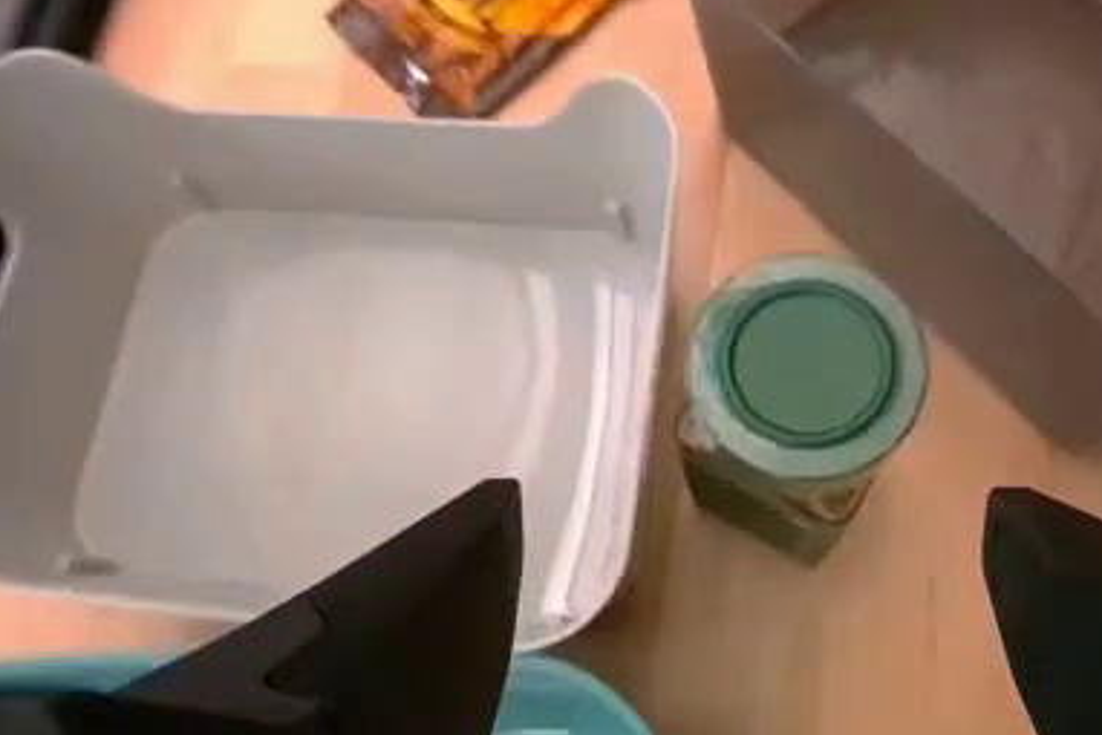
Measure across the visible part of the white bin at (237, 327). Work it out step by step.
Real span ≈ 14.4 cm
Opposite edges: (212, 611), (265, 115)
Span in the image = sqrt((265 - 212)^2 + (611 - 115)^2) = 499 px
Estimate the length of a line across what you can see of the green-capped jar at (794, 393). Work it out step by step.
Real span ≈ 4.3 cm
Opposite edges: (694, 339), (894, 448)
Span in the image = sqrt((894 - 694)^2 + (448 - 339)^2) = 228 px
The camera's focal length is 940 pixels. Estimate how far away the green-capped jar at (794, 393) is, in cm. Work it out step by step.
Distance = focal length * real span / span in the image = 940 * 4.3 / 228 = 17.7 cm
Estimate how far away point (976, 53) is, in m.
0.311
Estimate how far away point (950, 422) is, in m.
0.275
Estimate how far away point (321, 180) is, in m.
0.294
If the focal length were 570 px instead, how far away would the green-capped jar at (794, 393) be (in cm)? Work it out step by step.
Distance = focal length * real span / span in the image = 570 * 4.3 / 228 = 10.8 cm
